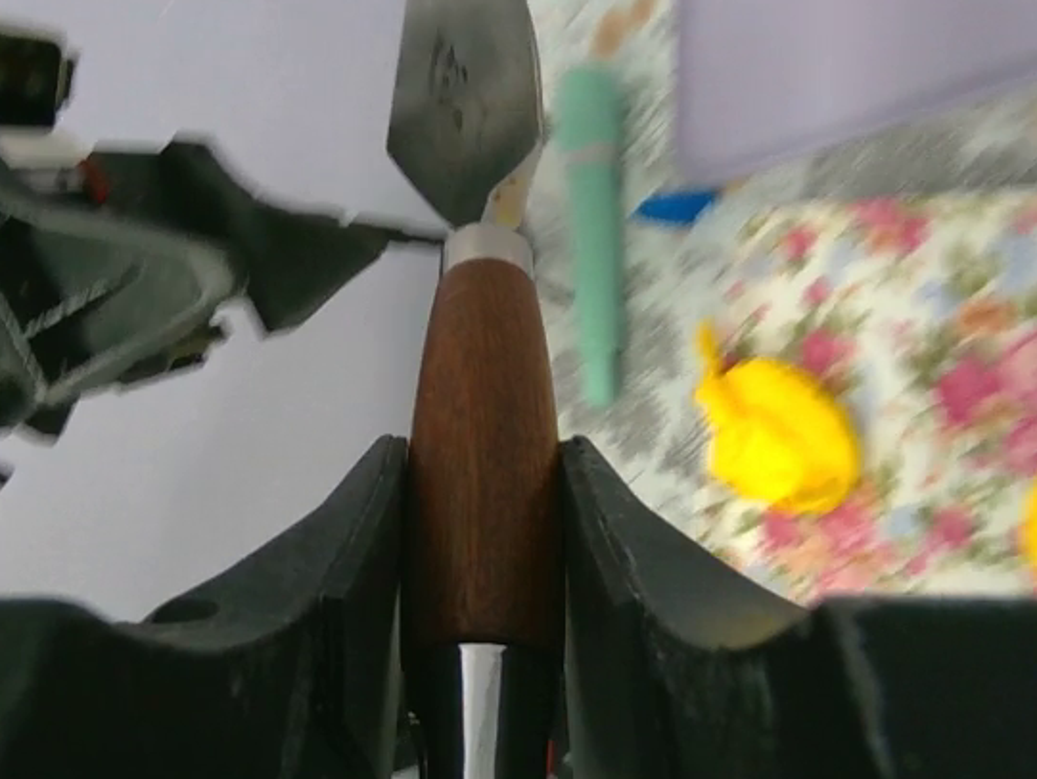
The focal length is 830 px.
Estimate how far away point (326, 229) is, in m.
0.341
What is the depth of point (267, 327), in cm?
36.7
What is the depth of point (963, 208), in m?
0.358
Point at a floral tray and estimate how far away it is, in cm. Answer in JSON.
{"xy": [1032, 317], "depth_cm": 32.8}
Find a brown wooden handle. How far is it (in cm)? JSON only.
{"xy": [483, 576], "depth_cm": 11.1}
